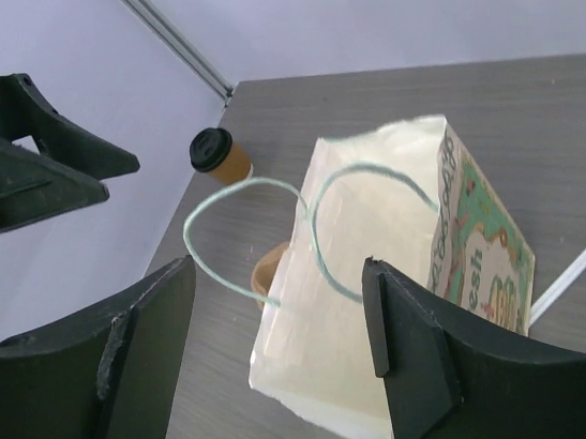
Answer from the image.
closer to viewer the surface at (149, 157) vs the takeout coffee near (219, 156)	The takeout coffee near (219, 156).
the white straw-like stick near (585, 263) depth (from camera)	44.5 centimeters.
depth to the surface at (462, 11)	56.5 centimeters.
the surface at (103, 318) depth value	8.9 centimeters.
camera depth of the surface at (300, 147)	75.0 centimeters.
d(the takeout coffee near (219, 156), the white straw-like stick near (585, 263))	53.4 centimeters.
